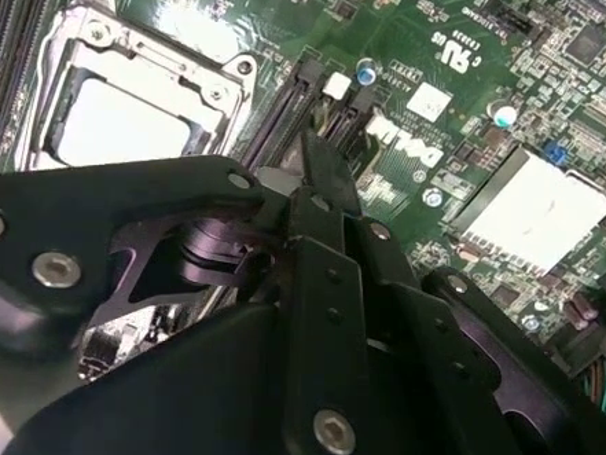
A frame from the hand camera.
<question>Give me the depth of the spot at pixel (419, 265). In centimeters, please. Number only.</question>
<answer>24.8</answer>
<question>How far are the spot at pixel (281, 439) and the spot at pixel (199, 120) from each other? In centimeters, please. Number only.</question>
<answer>15.5</answer>
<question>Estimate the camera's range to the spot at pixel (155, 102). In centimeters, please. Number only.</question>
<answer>19.6</answer>
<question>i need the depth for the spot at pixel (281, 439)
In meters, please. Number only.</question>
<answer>0.064</answer>
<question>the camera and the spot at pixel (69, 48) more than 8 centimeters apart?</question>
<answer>Yep.</answer>
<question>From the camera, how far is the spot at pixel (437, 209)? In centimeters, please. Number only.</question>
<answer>23.1</answer>
